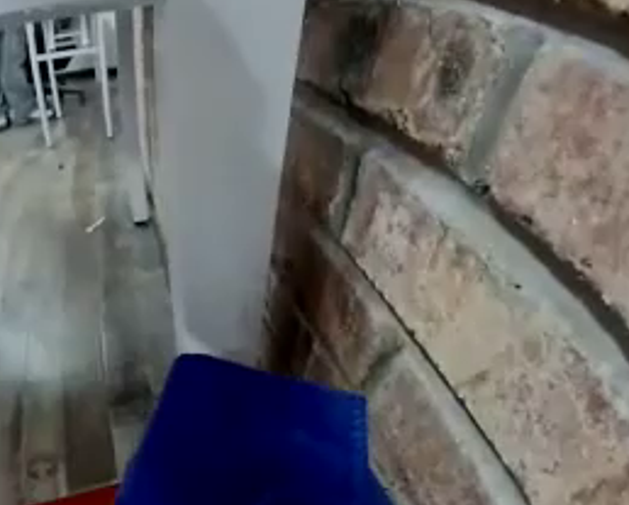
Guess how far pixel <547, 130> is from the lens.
Pixel <547, 130> sits about 96 millimetres away.
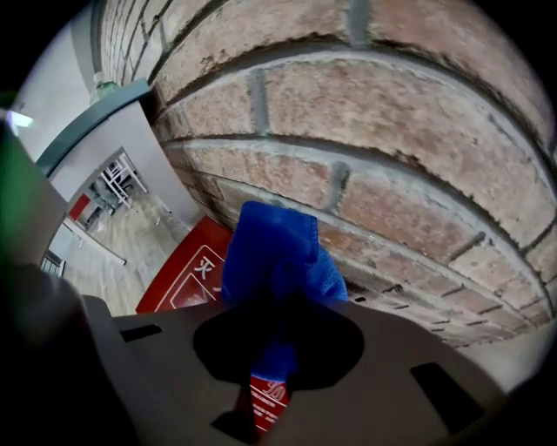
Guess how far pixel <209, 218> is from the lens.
Pixel <209, 218> sits about 179 millimetres away.
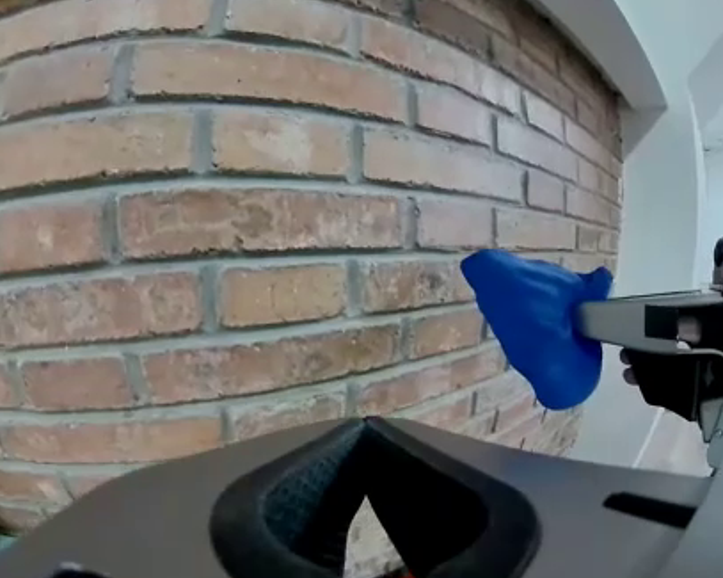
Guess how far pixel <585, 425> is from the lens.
Pixel <585, 425> sits about 623 millimetres away.
